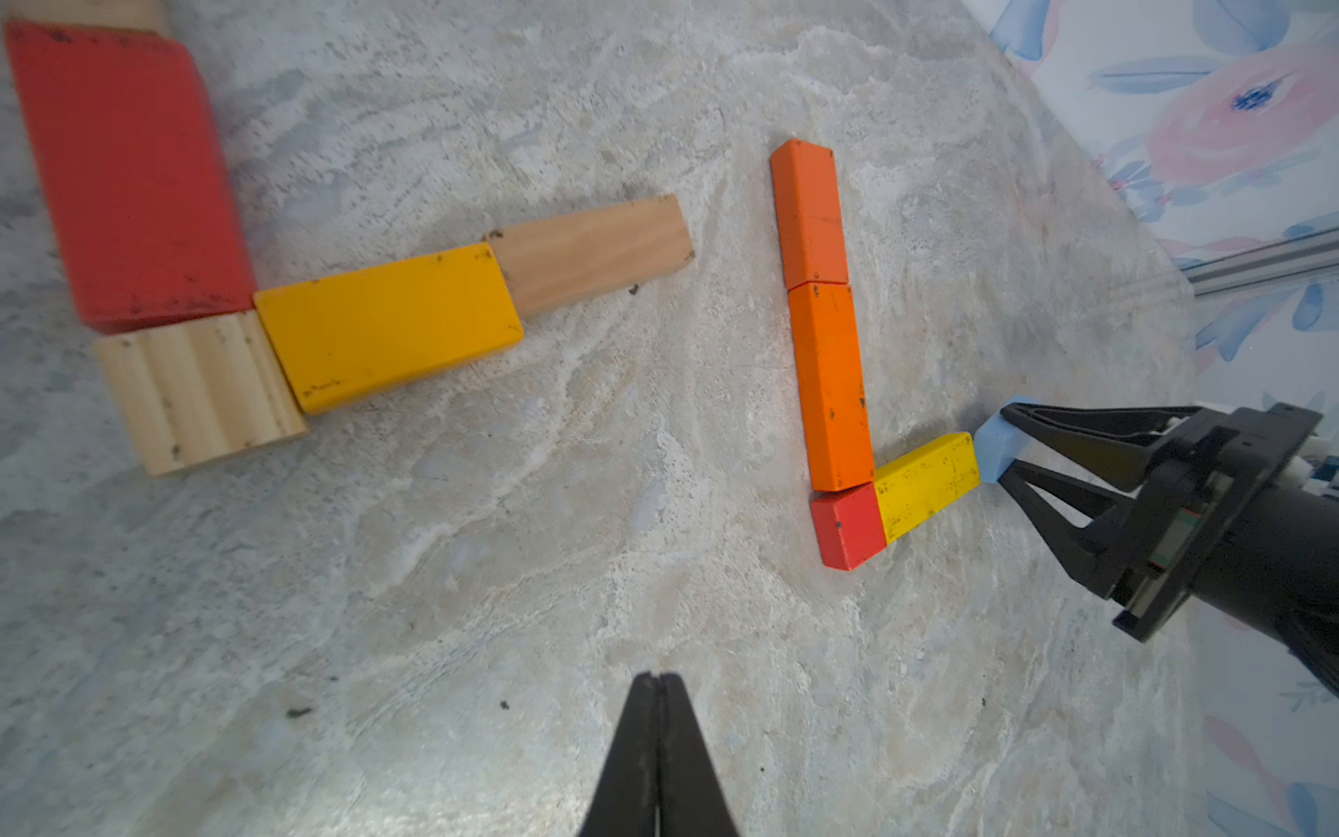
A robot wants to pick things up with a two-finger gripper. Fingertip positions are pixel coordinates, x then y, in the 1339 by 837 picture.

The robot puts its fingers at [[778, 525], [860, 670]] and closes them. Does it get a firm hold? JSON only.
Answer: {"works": false, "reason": "misses"}

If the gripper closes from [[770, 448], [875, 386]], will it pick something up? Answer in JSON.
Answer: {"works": true}

